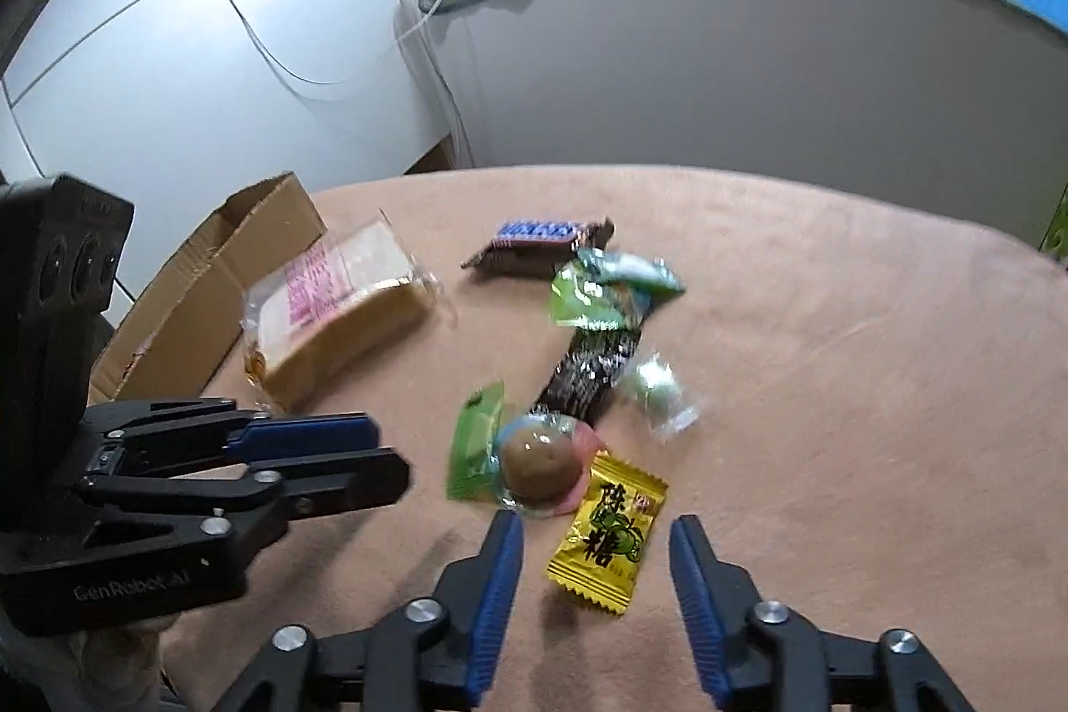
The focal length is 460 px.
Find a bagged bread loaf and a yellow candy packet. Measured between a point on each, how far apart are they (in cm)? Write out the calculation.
Bagged bread loaf: at (343, 313), depth ~ 20.1 cm
Yellow candy packet: at (605, 535), depth ~ 13.9 cm
Gap across the image ~ 15.7 cm
Depth gap = 20.1 - 13.9 = 6.2 cm
Distance = sqrt(gap across the image**2 + depth gap**2) = sqrt(15.7**2 + 6.2**2) = 16.9 cm
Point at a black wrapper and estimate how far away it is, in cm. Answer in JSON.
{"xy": [587, 372], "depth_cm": 17.7}
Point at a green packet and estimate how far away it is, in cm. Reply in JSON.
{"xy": [476, 439], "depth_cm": 17.0}
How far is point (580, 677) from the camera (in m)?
0.125
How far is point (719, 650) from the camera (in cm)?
7.1
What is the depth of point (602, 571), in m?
0.137
